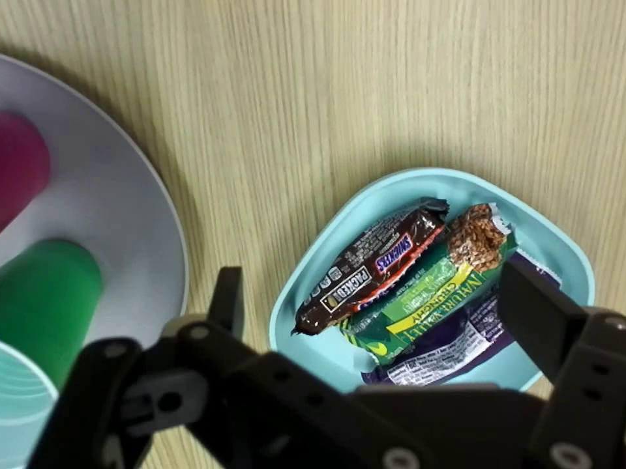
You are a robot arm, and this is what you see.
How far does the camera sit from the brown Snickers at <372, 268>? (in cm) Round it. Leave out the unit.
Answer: 30
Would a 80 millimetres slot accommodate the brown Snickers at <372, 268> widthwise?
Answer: yes
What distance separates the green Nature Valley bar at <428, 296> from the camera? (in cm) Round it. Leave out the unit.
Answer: 30
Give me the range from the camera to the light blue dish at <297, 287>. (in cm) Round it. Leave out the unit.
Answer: 32
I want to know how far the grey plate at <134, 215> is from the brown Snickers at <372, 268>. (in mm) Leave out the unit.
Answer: 155
